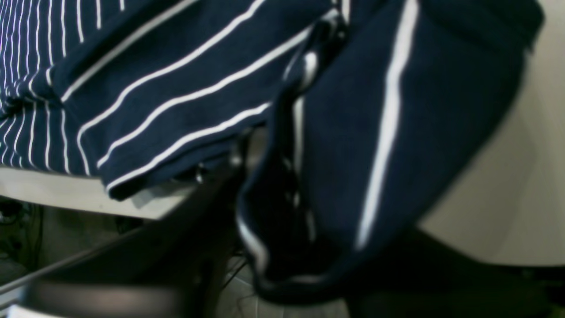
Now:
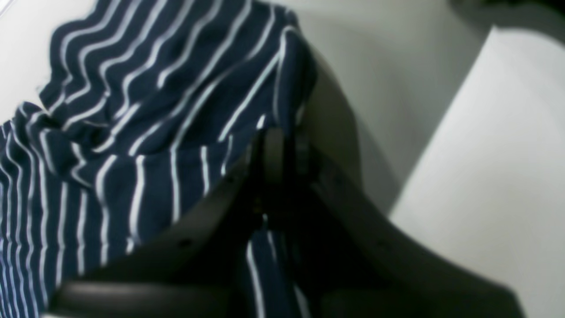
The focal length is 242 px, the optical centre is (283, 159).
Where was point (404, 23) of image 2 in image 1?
out of view
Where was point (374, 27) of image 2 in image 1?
out of view
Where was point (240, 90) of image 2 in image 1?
out of view
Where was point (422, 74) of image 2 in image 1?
out of view
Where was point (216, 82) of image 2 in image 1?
out of view
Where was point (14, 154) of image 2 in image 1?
out of view
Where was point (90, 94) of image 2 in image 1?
out of view
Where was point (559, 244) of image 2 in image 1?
out of view
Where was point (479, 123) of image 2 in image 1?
out of view
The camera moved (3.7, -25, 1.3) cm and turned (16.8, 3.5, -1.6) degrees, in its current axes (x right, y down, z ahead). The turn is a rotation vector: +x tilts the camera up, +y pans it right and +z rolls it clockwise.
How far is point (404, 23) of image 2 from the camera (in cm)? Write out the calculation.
Match in image 1: out of view, so can't triangulate
Estimated depth ≈ 13.3 cm
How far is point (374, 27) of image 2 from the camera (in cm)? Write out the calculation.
Match in image 1: out of view, so can't triangulate
Estimated depth ≈ 13.8 cm
